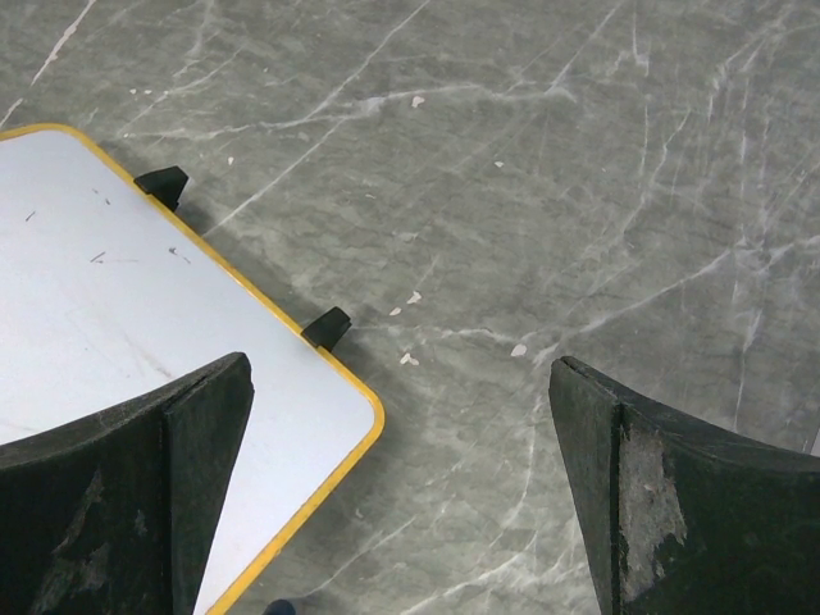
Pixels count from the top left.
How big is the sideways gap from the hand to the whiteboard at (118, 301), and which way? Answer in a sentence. The left/right displacement of the whiteboard relative to the tool tip is 16.3 cm to the left.
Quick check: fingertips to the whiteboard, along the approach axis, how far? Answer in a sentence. The along-axis distance from the fingertips to the whiteboard works out to 9.3 cm.
